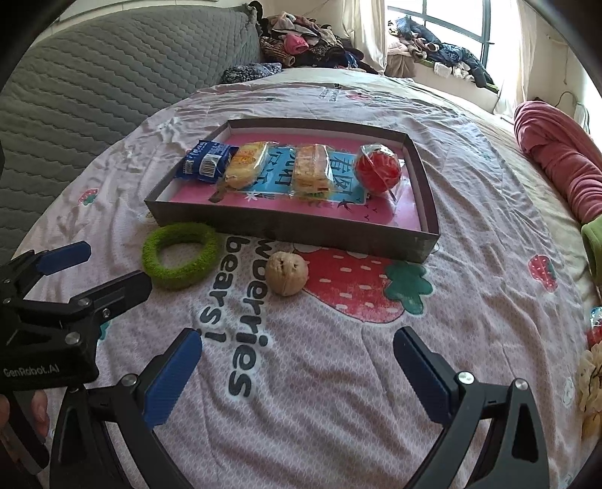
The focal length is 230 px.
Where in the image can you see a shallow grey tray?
(293, 226)

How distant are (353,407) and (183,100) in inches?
34.78

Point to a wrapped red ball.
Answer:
(377, 168)

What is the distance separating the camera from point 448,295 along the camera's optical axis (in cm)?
16.2

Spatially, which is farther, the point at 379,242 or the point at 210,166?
the point at 210,166

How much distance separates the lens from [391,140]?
11.94 inches

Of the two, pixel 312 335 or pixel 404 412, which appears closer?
pixel 404 412

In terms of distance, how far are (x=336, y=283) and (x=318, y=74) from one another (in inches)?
47.95

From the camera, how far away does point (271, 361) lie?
140 mm

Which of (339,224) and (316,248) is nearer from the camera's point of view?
(339,224)

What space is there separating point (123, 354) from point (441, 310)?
0.847 ft

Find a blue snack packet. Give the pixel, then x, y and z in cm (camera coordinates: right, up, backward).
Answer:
(204,162), at (-11.7, 12.6, -25.2)

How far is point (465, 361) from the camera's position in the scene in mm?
125

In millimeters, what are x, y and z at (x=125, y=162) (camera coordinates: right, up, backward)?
(-365, 210, -348)

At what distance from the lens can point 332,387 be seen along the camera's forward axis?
0.127 metres

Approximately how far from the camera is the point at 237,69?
32.99 inches

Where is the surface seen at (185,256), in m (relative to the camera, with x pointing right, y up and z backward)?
(-0.107, 0.006, -0.200)

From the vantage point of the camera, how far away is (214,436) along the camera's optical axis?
0.343 feet

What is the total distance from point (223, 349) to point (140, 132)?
62.1 cm

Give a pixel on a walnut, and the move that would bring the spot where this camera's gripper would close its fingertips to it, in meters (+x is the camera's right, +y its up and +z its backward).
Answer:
(286, 273), offset (-0.010, 0.029, -0.034)

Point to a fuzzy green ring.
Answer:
[180,254]

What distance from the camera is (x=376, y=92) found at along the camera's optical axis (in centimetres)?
55.5
